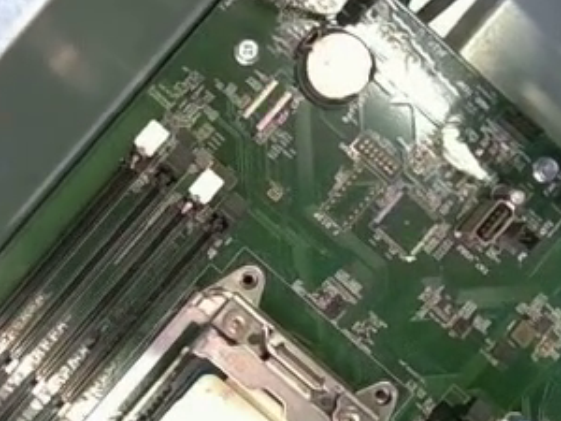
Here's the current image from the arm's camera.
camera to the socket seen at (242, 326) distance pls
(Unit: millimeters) approx. 225 mm
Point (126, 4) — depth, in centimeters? approx. 15.0 cm
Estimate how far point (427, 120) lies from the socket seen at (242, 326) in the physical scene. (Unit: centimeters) approx. 8.8 cm
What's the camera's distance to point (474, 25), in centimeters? approx. 25.8 cm
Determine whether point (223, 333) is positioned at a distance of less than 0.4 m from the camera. yep
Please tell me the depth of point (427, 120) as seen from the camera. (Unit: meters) approx. 0.240 m
